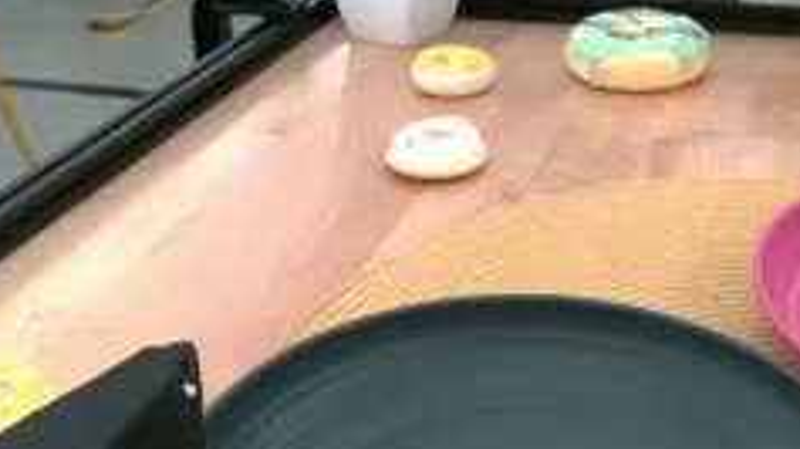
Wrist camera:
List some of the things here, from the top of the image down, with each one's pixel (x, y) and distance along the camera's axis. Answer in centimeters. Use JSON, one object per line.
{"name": "green frosted donut", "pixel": [609, 48], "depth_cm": 63.1}
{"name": "white frosted donut", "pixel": [440, 69], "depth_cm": 64.8}
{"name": "white frosted donut", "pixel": [447, 146], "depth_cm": 54.1}

